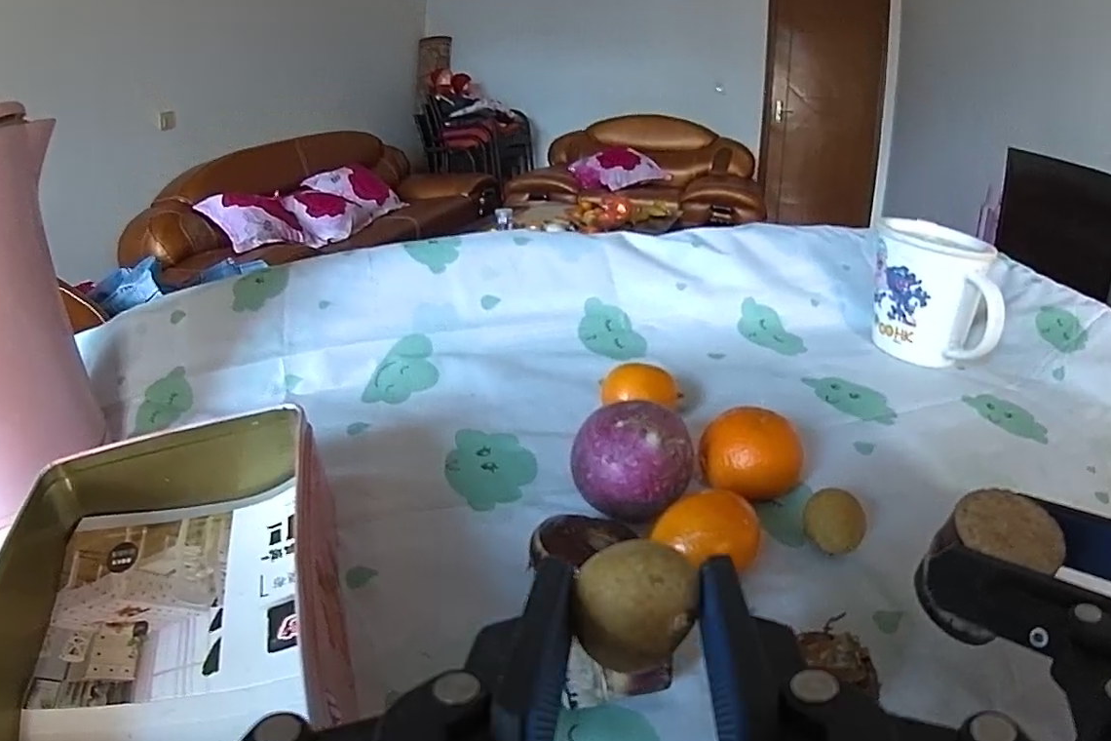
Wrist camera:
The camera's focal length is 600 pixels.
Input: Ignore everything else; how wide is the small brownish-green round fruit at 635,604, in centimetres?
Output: around 2.2 cm
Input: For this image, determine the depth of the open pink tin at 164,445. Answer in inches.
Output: around 8.2 in
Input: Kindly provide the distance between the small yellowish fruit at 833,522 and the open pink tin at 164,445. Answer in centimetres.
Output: around 29.5 cm
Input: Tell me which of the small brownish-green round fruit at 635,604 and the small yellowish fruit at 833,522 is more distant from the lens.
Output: the small yellowish fruit
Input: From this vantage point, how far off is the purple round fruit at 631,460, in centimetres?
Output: around 22.5 cm
